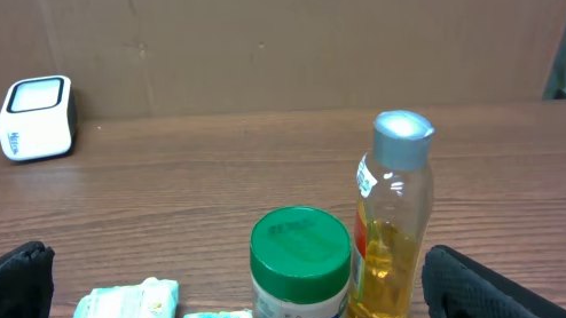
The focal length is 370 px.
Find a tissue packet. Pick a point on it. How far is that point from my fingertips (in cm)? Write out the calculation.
Where the fingertips would meet: at (244, 262), depth ~ 9.5 cm
Tissue packet: at (132, 309), depth ~ 25.8 cm
Forward = object depth - fingertip depth = 25.8 - 9.5 = 16.3 cm
Right of the fingertips ~ -7.9 cm
Down from the fingertips ~ 9.3 cm
Total distance = sqrt(forward**2 + right**2 + down**2) = sqrt(16.3**2 + (-7.9)**2 + 9.3**2) = 20.4 cm
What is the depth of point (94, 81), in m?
0.620
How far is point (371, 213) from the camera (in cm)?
22.3
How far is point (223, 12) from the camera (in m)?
0.566
